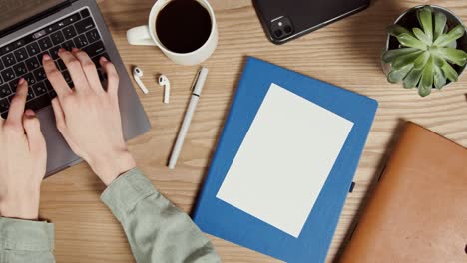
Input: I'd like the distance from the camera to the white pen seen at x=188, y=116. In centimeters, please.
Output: 82.5 centimeters
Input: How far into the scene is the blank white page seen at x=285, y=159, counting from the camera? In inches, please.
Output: 32.3 inches
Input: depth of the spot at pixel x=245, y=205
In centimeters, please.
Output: 82.2 centimeters
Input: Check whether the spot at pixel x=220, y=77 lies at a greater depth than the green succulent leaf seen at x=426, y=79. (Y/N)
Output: Y
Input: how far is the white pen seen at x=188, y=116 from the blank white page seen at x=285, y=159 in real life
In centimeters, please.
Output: 13.4 centimeters
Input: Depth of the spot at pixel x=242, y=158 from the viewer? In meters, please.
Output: 0.824 meters
